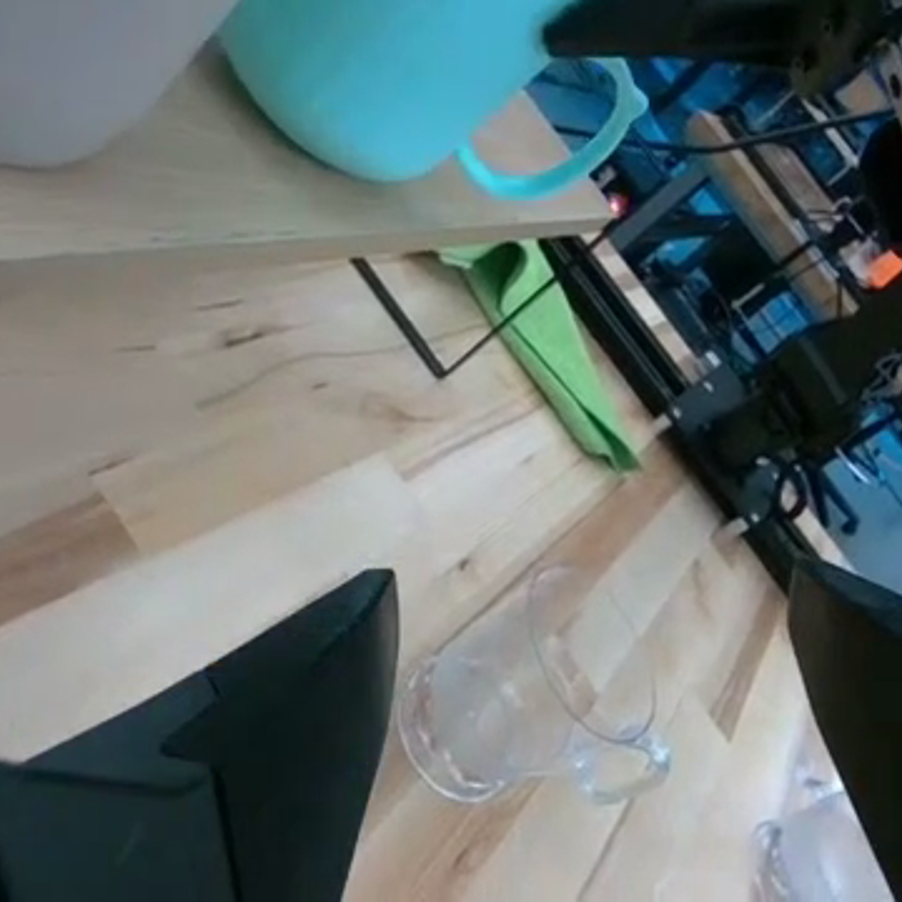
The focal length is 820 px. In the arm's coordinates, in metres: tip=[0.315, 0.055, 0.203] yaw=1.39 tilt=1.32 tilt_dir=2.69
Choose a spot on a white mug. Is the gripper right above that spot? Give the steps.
White mug: at (16, 78)
Spot straight below the gripper: below the picture
Gap right in the picture ≈ -0.101 m
Gap up in the picture ≈ 0.080 m
Picture right, in the arm's axes = (cos(yaw), sin(yaw)) = (cos(1.39), sin(1.39)) = (0.180, 0.984)
Picture up, in the arm's axes = (-sin(yaw), cos(yaw)) = (-0.984, 0.180)
Move = gap right * picture right + gap up * picture up = -0.101 * (0.180, 0.984) + 0.080 * (-0.984, 0.180) = (-0.097, -0.085) m
New position = tip + move = (0.315, 0.055) + (-0.097, -0.085) = (0.218, -0.030) m
Distance to move = sqrt((-0.097)^2 + (-0.085)^2) = 0.129 m
Lined up (within 0.02 m)? 0.129 >= 0.02, so no
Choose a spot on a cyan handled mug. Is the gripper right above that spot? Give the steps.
Cyan handled mug: at (377, 76)
Spot straight below the gripper: below the picture
Gap right in the picture ≈ -0.049 m
Gap up in the picture ≈ 0.159 m
Picture right, in the arm's axes = (cos(yaw), sin(yaw)) = (cos(1.39), sin(1.39)) = (0.180, 0.984)
Picture up, in the arm's axes = (-sin(yaw), cos(yaw)) = (-0.984, 0.180)
Move = gap right * picture right + gap up * picture up = -0.049 * (0.180, 0.984) + 0.159 * (-0.984, 0.180) = (-0.165, -0.020) m
New position = tip + move = (0.315, 0.055) + (-0.165, -0.020) = (0.150, 0.035) m
Distance to move = sqrt((-0.165)^2 + (-0.020)^2) = 0.166 m
Lined up (within 0.02 m)? 0.166 >= 0.02, so no
